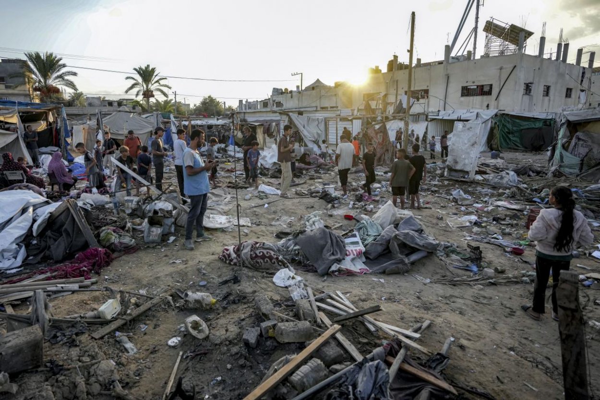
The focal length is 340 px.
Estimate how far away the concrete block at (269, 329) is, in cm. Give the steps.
Endpoints: (259, 325), (276, 325)
Physical span ~ 14.8 cm
Apparent span = 276 - 259 = 17 px
Distance from the camera = focal length * physical span / apparent span = 340 * 14.8 / 17 = 296.0 cm
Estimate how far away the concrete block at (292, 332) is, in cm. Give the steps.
Endpoints: (274, 333), (314, 331)
Physical span ~ 34.7 cm
Apparent span = sqrt((314 - 274)**2 + (333 - 331)**2) = 40 px
Distance from the camera = focal length * physical span / apparent span = 340 * 34.7 / 40 = 295.0 cm
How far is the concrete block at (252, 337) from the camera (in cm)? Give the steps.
Endpoints: (251, 327), (251, 348)
Physical span ~ 18.0 cm
Apparent span = 348 - 327 = 21 px
Distance from the camera = focal length * physical span / apparent span = 340 * 18.0 / 21 = 291.4 cm
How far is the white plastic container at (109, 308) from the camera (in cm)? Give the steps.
Endpoints: (97, 310), (120, 310)
Physical span ~ 23.0 cm
Apparent span = 120 - 97 = 23 px
Distance from the camera = focal length * physical span / apparent span = 340 * 23.0 / 23 = 340.0 cm
